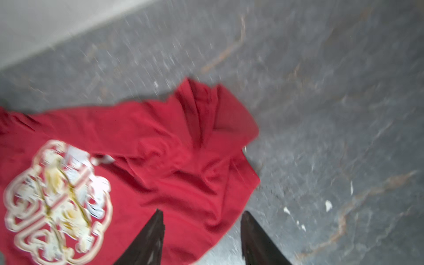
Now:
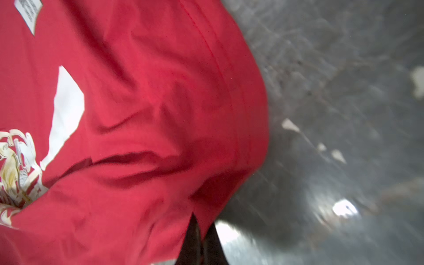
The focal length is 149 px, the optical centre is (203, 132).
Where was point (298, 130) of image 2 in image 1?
[289, 213]
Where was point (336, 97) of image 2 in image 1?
[303, 203]
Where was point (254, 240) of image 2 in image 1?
out of view
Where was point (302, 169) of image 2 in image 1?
[290, 231]
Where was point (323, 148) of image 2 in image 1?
[298, 223]
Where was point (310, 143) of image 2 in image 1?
[293, 220]
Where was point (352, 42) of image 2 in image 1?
[308, 185]
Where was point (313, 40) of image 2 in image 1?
[296, 180]
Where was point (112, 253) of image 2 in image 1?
out of view
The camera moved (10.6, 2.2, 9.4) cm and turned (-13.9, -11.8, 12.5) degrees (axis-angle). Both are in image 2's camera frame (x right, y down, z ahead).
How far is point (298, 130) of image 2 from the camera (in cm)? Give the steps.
Match in image 1: (289, 213)
Lens distortion: small, but non-square pixels can throw off triangulation
Estimated depth ≈ 7.3 cm
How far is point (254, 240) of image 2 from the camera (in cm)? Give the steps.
Match in image 1: out of view, so can't triangulate
Estimated depth ≈ 8.9 cm
